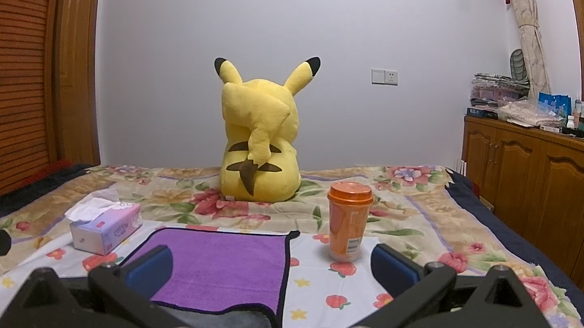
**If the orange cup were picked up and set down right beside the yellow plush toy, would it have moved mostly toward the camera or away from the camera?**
Away from the camera.

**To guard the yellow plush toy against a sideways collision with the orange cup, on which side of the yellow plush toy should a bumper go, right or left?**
Right.

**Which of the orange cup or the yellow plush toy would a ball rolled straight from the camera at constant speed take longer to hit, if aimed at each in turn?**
The yellow plush toy.

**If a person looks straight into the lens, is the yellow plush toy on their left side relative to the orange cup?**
No.

